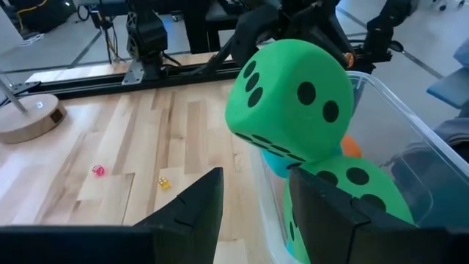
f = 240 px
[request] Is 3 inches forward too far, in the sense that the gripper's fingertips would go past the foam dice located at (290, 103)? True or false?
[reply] true
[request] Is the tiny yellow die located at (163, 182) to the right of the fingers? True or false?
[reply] false
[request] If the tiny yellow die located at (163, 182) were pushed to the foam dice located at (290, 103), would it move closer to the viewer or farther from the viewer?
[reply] closer
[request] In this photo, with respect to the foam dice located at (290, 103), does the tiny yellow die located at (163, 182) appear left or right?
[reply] left
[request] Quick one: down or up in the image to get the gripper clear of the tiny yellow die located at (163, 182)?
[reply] up
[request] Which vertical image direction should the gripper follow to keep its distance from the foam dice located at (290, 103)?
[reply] down
